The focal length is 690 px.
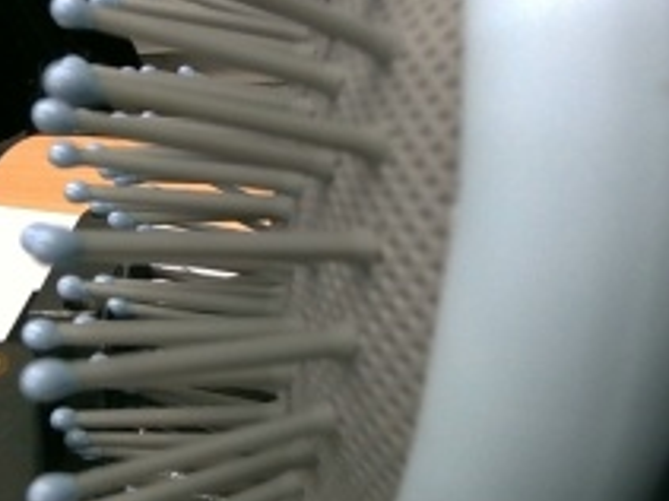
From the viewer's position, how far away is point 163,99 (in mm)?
65

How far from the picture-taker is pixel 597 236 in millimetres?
49

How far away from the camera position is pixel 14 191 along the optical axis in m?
0.487

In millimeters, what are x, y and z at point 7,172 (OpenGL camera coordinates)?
(-257, 61, -511)

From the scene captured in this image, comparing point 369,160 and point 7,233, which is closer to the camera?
point 369,160

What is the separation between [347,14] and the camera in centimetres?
6.4

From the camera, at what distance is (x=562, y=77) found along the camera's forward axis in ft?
0.162

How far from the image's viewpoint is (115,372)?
6.3cm

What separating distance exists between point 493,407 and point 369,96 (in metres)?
0.029

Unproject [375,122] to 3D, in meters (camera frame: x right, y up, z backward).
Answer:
(0.004, 0.012, -0.063)

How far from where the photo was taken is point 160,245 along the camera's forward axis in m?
0.065

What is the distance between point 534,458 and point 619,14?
31mm

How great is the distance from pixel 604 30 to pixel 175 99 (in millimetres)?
37

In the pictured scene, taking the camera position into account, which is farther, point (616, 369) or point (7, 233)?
point (7, 233)

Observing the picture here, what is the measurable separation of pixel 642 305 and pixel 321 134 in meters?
0.029

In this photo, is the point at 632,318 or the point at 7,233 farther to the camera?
the point at 7,233

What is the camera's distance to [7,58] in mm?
1380

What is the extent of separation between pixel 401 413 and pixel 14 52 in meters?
1.527

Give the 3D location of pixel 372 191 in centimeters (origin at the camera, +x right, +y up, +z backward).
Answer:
(0.3, 0.5, -6.3)

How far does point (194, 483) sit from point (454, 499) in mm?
28

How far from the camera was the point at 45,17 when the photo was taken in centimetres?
129.4
